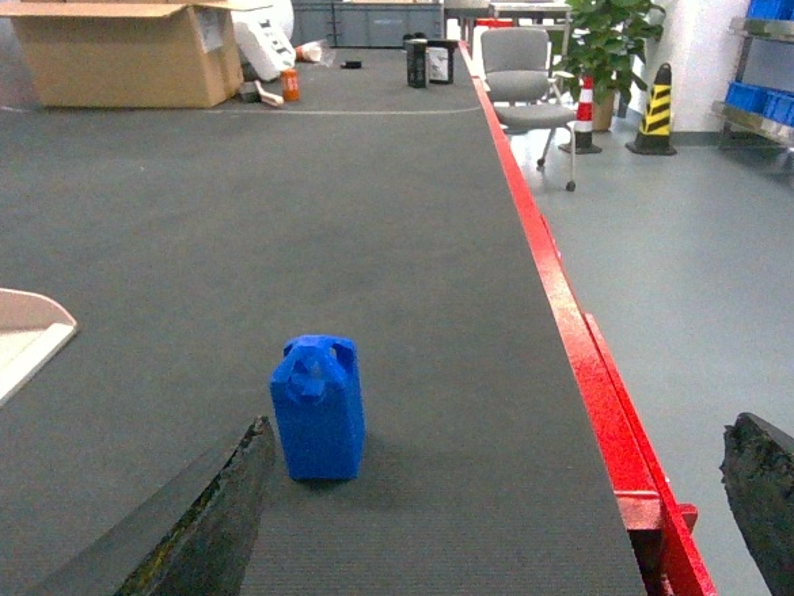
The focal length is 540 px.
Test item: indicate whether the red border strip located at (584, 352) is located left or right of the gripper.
right
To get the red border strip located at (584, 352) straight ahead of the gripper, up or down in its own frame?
down
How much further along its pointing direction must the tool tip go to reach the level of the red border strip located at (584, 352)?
~32.1 cm
